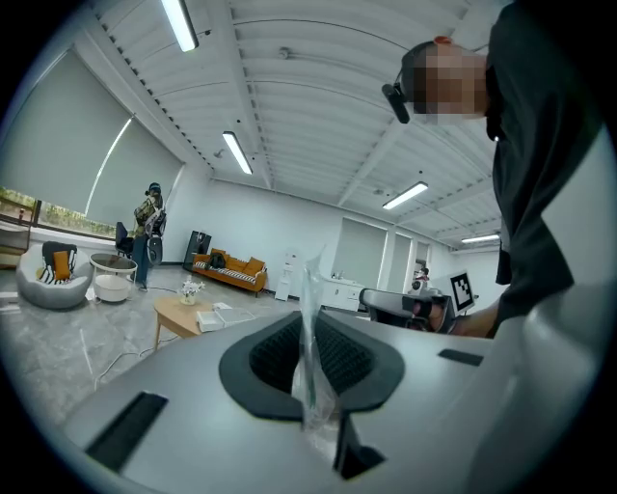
<question>the depth at point x=379, y=145? Reply in plain English.</question>
<answer>The distance from the camera to point x=379, y=145 is 1.78 m.</answer>
<question>What's the straight distance from point x=254, y=257 over to point x=339, y=296? Reply in plain English.</question>
<answer>The distance separating point x=254, y=257 and point x=339, y=296 is roughly 2.51 m.</answer>
<question>Work out how far the orange sofa is from the camera's viewpoint. Reply in plain English. (Use 'N/A' if it's out of view.)</question>
<answer>The estimated depth of the orange sofa from the camera is 3.30 m.</answer>
